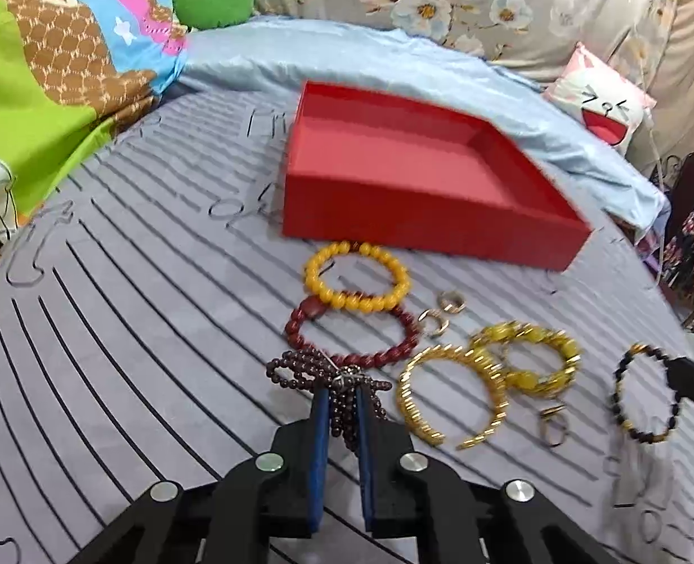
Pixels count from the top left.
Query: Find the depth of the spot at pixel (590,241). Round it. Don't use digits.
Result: thirty-two centimetres
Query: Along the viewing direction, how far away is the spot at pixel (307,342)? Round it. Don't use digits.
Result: seventeen centimetres
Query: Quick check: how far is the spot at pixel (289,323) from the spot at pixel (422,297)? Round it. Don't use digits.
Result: nine centimetres
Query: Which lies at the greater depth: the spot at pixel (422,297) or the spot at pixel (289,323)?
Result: the spot at pixel (422,297)
